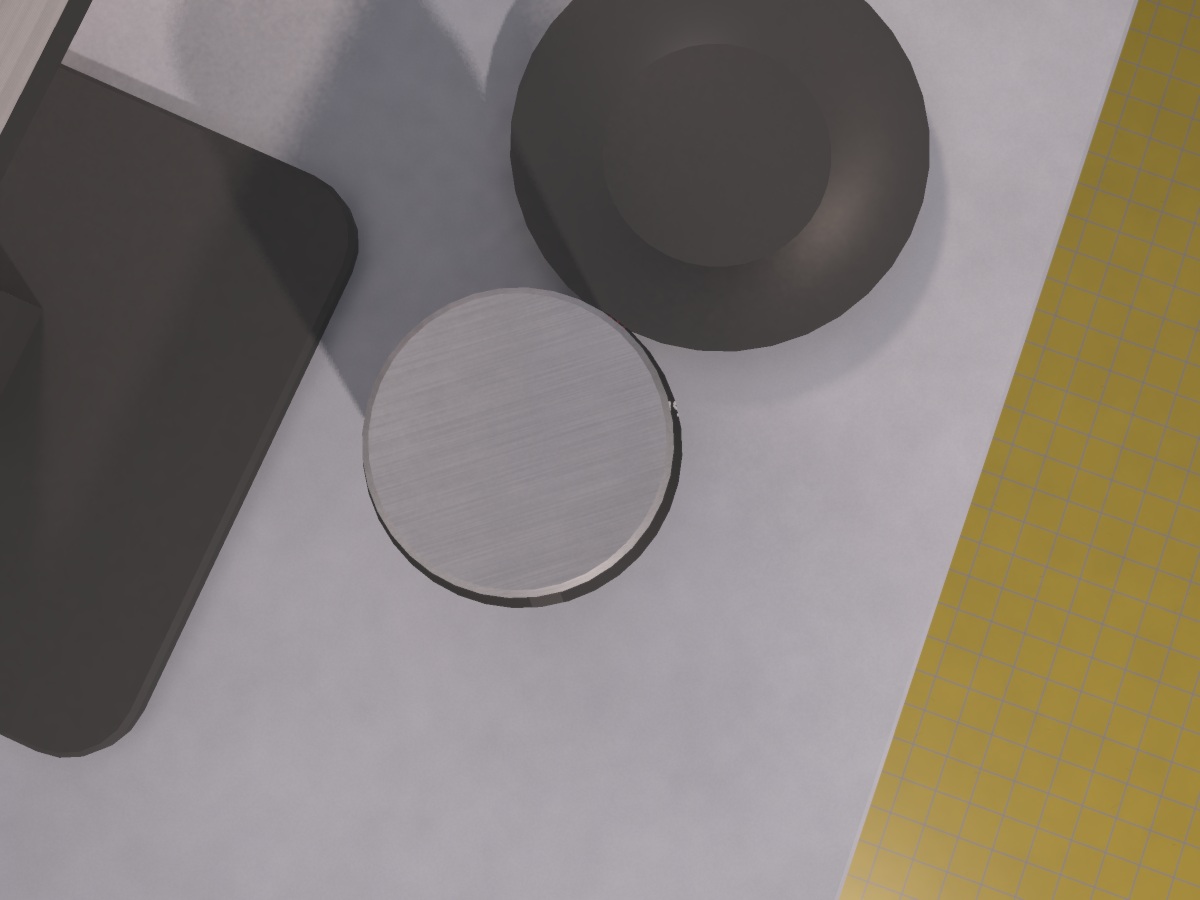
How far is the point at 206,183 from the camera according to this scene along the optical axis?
0.407 meters

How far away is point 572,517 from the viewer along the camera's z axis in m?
0.295

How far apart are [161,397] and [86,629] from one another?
8.3 cm

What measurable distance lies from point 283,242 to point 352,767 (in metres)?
0.185

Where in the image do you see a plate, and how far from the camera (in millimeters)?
(720, 162), 414 millimeters

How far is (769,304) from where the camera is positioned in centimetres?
40.2

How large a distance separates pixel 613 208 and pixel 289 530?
0.531ft

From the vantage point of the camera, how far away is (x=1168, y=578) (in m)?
1.187

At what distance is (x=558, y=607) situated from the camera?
40.4 cm

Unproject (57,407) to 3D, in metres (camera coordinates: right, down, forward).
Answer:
(-0.188, -0.015, 0.400)

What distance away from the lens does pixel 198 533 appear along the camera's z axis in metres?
0.396

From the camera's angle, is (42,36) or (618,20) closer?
(42,36)

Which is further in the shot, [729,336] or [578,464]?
[729,336]

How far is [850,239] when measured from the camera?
404 millimetres

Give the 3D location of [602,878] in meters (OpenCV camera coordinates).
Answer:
(0.001, 0.147, 0.396)

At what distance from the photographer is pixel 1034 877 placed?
1161 mm

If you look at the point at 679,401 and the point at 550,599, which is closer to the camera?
the point at 550,599

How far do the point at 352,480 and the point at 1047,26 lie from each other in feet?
0.991
